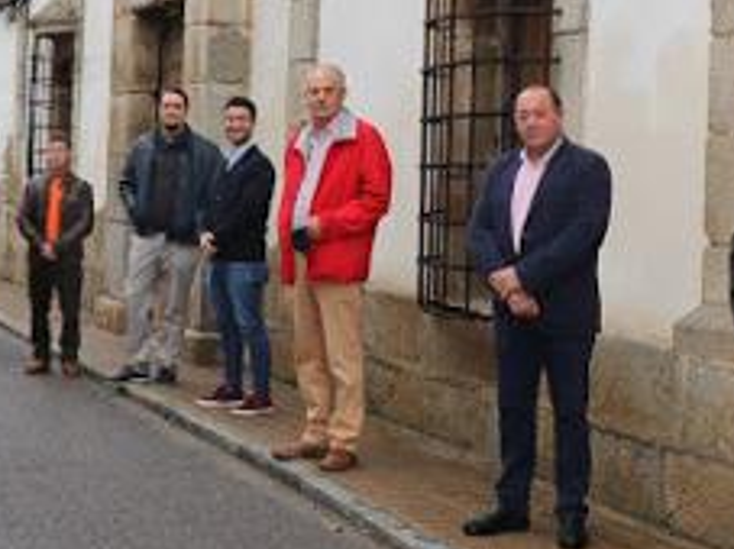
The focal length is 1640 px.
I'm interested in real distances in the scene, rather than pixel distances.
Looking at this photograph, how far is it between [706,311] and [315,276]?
200 cm

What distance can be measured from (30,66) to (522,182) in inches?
456

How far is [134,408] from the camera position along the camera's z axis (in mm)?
9163

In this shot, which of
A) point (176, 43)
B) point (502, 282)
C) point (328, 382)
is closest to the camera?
point (502, 282)

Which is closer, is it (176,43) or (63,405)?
(63,405)

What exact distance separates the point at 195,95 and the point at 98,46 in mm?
3459

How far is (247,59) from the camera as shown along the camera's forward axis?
35.7 ft

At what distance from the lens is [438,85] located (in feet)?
25.5

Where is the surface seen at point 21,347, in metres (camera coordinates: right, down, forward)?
(-2.49, 0.52, 12.12)

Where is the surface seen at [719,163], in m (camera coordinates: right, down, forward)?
(1.23, -0.39, 5.67)

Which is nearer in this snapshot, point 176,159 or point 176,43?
point 176,159

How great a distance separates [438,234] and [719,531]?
2623 mm

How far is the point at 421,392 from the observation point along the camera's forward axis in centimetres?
789

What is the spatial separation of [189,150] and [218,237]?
1.02 metres

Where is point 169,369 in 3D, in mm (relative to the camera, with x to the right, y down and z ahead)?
(-1143, 555, 9715)

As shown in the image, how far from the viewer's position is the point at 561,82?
6.82 meters

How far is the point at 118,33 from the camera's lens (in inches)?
519

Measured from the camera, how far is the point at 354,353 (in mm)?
7091

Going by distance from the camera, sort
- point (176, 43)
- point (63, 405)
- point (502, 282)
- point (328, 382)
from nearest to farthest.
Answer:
point (502, 282) → point (328, 382) → point (63, 405) → point (176, 43)

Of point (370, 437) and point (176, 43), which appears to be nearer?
point (370, 437)

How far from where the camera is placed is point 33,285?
34.3 feet

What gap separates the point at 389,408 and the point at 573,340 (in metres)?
2.68

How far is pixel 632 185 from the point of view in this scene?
6.29m
